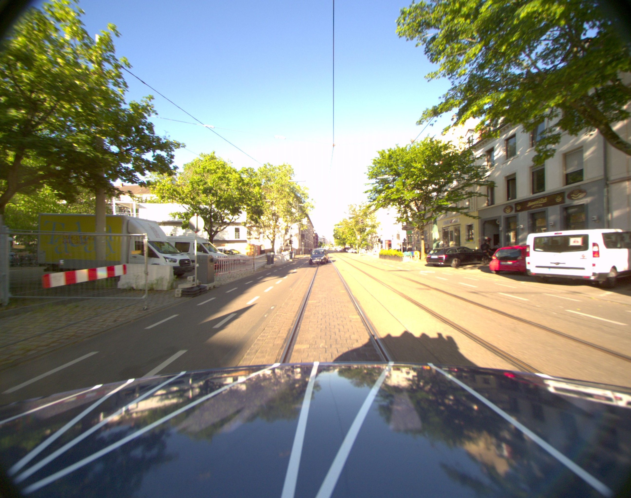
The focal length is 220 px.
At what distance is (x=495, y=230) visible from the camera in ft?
65.8

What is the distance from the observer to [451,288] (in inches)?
357

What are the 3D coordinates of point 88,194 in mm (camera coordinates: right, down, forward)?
(-8581, -2142, 8311)

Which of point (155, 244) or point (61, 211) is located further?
point (61, 211)

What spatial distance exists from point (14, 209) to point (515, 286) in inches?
1421

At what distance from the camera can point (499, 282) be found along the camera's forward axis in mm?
10412

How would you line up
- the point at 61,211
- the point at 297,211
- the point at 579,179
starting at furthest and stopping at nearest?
the point at 297,211 > the point at 61,211 > the point at 579,179

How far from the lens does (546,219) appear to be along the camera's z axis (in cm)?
1433

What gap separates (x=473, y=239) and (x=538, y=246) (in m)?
15.4

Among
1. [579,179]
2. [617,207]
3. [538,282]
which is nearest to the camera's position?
[538,282]

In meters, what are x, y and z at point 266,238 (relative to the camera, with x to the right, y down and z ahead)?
(-12.24, -3.20, 54.54)

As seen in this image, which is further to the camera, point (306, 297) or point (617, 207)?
point (617, 207)

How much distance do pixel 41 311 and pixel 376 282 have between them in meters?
11.6

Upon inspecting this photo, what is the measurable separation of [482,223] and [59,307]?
27042mm

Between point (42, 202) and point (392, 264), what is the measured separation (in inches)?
1130

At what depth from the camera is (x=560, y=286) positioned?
346 inches

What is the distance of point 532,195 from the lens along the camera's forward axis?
1540 cm

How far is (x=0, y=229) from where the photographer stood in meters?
5.83

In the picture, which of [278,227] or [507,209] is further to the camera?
[278,227]

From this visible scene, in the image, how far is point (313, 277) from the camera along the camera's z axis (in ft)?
42.3

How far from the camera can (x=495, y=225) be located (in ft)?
65.8

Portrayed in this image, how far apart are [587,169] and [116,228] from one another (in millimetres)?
24923

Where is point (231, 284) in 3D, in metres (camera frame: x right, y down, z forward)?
(-4.39, 1.69, 11.43)
